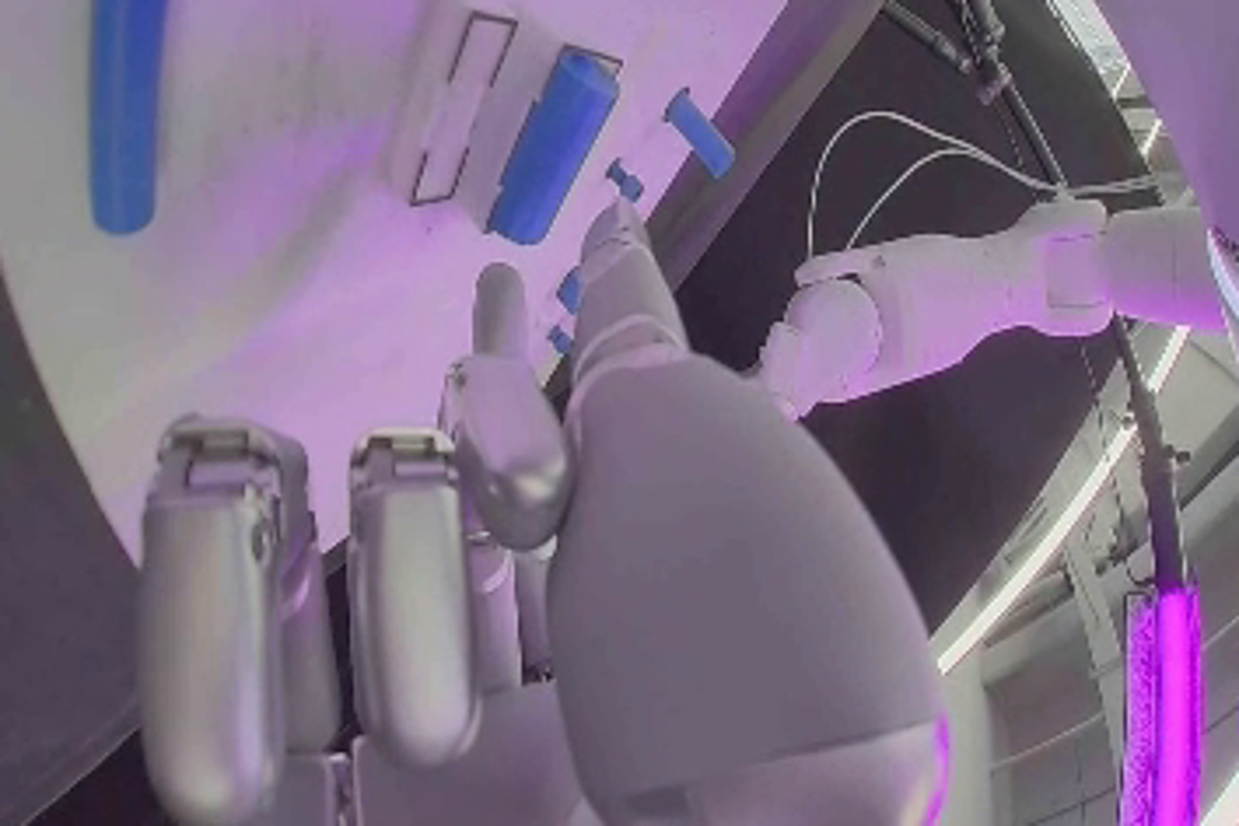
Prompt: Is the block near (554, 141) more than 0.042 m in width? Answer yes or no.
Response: No.

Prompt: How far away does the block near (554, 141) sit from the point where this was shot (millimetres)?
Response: 155 mm.

